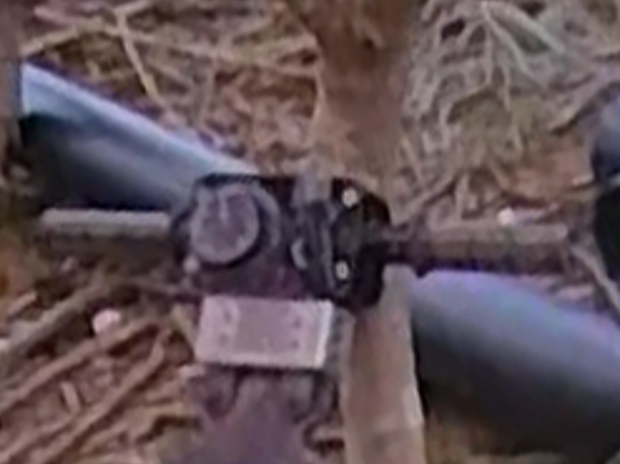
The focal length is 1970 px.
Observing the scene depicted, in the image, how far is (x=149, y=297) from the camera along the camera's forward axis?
5.506ft

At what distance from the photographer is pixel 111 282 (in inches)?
67.18

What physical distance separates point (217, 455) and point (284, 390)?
0.059 m

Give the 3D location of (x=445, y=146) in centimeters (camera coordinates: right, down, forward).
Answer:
(12.8, -8.1, 186.7)

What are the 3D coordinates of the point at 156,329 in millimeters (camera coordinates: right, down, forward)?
(-123, 79, 1609)

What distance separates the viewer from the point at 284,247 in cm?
113.3

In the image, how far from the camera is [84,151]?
6.009 feet

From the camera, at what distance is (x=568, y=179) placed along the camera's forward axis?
5.840 ft

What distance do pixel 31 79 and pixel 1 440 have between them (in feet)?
1.357

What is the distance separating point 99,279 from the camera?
1.709 metres

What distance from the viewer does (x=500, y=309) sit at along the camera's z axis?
1186 mm

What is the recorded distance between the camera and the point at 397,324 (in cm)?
114.8

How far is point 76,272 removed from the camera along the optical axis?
5.611 ft

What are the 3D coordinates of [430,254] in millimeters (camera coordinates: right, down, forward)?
(69, 13, 1128)

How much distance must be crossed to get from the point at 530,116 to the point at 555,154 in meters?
0.106

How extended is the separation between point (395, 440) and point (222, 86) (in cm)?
95.0
